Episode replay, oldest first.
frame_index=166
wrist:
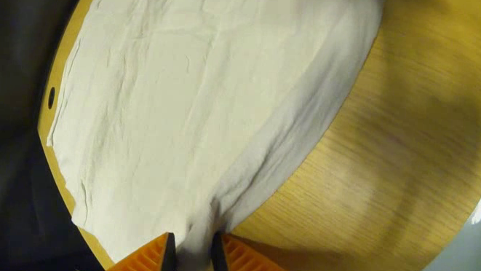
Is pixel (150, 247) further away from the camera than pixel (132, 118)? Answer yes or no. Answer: no
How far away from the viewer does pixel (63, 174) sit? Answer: Pixel (63, 174) has a depth from the camera of 0.293 m.
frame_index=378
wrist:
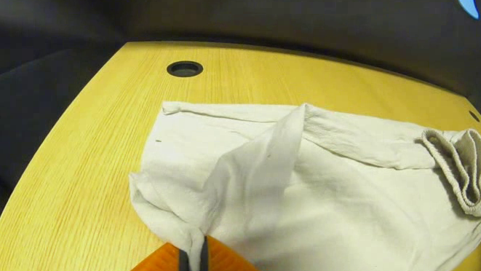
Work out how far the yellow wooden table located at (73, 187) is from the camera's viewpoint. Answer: Looking through the camera, the yellow wooden table located at (73, 187) is about 0.150 m away.
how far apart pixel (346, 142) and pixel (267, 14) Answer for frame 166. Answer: As the crow flies, pixel (346, 142) to pixel (267, 14) is 0.089 m.
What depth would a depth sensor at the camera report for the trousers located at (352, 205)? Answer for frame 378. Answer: From the lens, the trousers located at (352, 205) is about 0.172 m away.
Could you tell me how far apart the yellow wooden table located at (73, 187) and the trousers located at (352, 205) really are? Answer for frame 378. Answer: Measured point to point, the yellow wooden table located at (73, 187) and the trousers located at (352, 205) are 0.233 m apart.
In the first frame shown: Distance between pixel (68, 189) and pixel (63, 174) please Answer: Measured in 3D, the distance from pixel (68, 189) to pixel (63, 174) is 0.041 m.
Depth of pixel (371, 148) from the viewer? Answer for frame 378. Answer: Pixel (371, 148) lies at roughly 0.236 m from the camera.
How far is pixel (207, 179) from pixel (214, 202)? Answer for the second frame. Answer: The Euclidean distance from pixel (207, 179) to pixel (214, 202) measures 0.024 m.
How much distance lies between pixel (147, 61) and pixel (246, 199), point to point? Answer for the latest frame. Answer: The Euclidean distance from pixel (147, 61) to pixel (246, 199) measures 0.308 m.
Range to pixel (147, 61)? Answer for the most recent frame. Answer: The estimated depth of pixel (147, 61) from the camera is 0.347 m.
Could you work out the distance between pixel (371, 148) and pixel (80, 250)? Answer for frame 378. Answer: The actual distance between pixel (371, 148) and pixel (80, 250) is close to 0.293 m.
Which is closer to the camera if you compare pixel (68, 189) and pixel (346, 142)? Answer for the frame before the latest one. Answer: Measured from the camera, the closer of pixel (68, 189) and pixel (346, 142) is pixel (346, 142).
